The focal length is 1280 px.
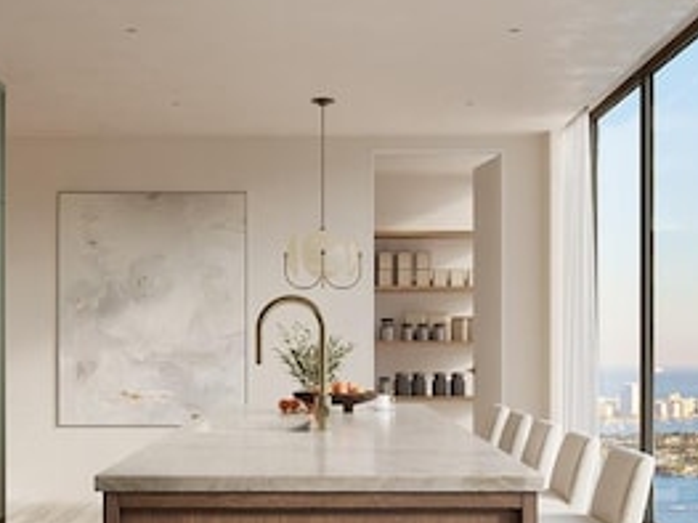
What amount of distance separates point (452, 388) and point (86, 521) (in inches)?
144

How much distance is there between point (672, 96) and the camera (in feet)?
24.3

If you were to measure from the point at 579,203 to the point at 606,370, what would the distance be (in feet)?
4.10

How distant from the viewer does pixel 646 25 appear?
6.66 metres

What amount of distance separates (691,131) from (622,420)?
213cm

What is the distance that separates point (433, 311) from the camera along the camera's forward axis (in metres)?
11.1

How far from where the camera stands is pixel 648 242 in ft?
25.2

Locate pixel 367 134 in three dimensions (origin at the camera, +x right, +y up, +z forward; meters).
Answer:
(0.14, 0.95, 9.81)

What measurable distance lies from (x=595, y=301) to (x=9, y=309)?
4.36 m

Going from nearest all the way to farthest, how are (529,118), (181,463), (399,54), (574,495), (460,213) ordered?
(181,463) < (574,495) < (399,54) < (529,118) < (460,213)

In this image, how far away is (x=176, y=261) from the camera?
32.0ft

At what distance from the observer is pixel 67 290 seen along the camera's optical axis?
9.72 metres

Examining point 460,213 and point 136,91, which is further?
point 460,213

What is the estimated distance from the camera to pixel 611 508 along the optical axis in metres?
3.37

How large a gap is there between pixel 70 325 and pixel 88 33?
3.59m

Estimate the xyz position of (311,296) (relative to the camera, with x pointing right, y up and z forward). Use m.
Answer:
(-0.28, -0.27, 9.79)

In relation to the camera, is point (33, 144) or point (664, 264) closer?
point (664, 264)

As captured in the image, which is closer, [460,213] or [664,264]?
[664,264]

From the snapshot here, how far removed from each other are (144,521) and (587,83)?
5.89m

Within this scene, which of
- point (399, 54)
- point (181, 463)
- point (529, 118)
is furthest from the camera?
point (529, 118)

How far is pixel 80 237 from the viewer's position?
9.76 m

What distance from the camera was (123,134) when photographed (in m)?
9.65

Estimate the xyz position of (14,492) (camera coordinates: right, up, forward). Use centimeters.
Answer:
(-255, -176, 962)
